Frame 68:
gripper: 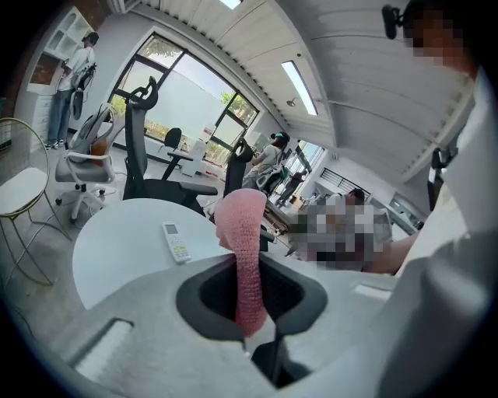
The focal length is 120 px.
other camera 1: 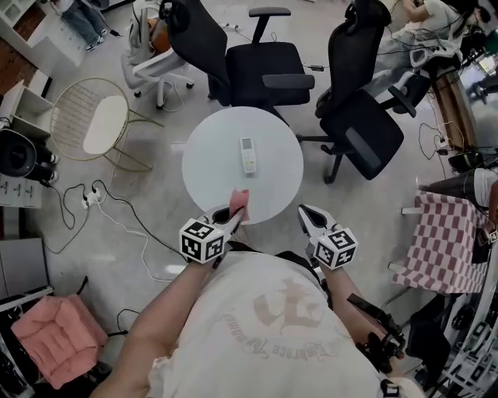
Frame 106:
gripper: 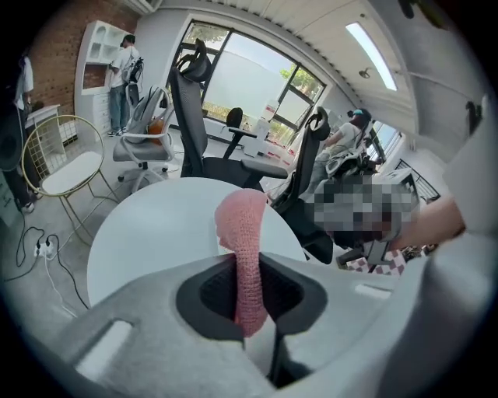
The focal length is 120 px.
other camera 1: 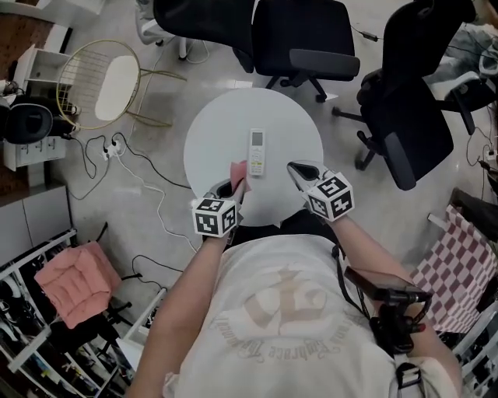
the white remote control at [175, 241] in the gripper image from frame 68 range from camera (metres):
0.31
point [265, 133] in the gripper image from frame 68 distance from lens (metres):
3.45
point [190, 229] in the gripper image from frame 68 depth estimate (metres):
0.41
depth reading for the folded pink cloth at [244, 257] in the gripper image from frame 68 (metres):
0.09
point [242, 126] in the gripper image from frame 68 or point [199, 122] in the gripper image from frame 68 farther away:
point [242, 126] in the gripper image from frame 68
